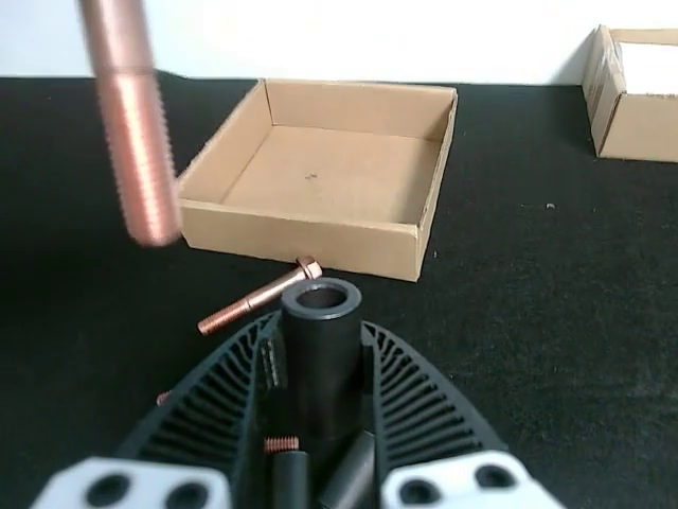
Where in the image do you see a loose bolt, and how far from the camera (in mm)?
[255,300], 278 mm

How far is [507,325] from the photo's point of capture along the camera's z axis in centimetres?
26.1

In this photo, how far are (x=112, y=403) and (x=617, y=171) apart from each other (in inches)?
13.94

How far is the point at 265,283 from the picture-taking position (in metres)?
0.29

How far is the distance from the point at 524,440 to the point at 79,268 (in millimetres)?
285

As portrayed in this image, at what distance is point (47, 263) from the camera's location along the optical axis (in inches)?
12.62

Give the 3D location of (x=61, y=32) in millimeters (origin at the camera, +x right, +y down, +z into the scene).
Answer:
(-289, -222, 476)

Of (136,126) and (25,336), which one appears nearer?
(136,126)

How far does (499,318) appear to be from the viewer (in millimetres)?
264

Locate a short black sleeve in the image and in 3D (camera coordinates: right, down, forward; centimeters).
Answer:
(320, 371), at (-0.8, 2.9, 11.7)

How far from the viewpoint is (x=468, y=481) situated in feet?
0.25

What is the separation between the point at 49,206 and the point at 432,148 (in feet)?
0.97

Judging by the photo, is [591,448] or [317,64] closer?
[591,448]

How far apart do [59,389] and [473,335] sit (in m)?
0.22

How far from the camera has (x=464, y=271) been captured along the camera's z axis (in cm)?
28.8

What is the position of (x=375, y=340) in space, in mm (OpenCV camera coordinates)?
(6, 22, 120)

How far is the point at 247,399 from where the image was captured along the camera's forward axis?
9.7 cm

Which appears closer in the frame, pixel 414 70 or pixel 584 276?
pixel 584 276

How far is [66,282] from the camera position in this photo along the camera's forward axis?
1.009 feet
